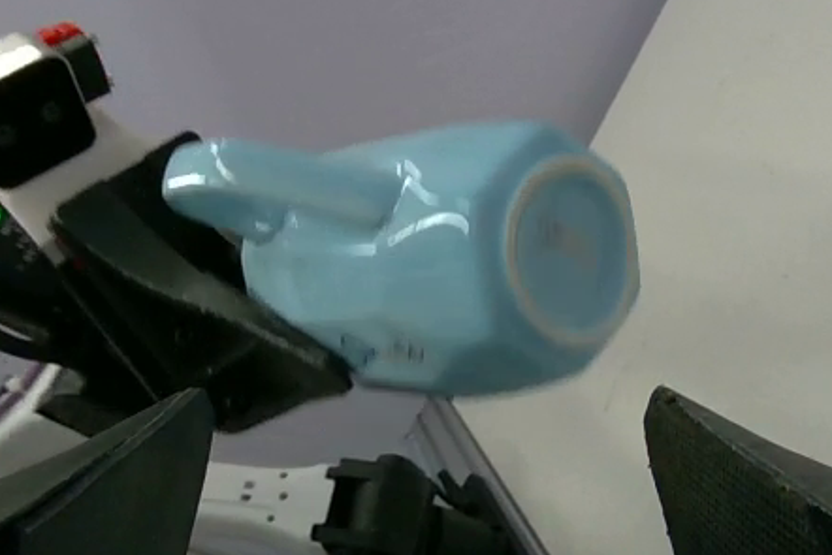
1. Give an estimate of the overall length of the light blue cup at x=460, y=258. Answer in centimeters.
Looks like 10.4 cm.
